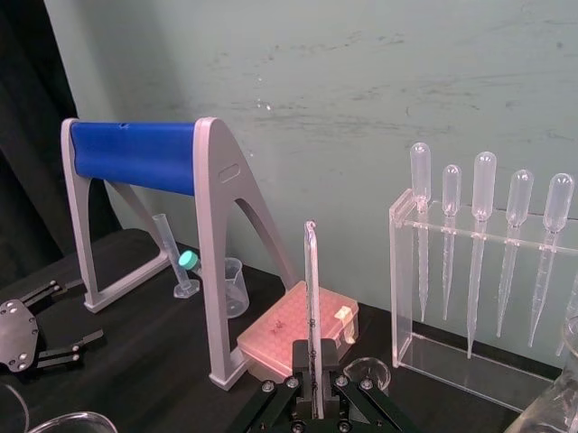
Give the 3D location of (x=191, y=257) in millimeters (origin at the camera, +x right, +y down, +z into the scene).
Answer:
(-124, 43, 434)

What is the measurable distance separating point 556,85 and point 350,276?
1.738 ft

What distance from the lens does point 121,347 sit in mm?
471

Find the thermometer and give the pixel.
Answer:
(312, 298)

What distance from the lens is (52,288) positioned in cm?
39.0

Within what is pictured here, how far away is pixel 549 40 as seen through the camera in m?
0.43

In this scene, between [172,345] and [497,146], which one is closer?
[172,345]

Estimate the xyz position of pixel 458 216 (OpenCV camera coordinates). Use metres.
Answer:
(0.134, -0.004, 0.286)

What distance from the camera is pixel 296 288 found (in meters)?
0.44

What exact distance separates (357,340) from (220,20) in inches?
26.43

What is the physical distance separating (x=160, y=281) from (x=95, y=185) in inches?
28.87

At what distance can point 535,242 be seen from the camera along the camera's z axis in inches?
9.92

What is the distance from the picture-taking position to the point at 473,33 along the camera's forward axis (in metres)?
0.48

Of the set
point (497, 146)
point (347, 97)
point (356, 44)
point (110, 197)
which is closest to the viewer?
point (497, 146)

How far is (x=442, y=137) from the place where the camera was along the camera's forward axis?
56.2 cm

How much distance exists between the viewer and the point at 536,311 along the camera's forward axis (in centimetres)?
28.7

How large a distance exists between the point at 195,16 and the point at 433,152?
0.58 m

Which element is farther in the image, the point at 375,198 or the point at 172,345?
the point at 375,198
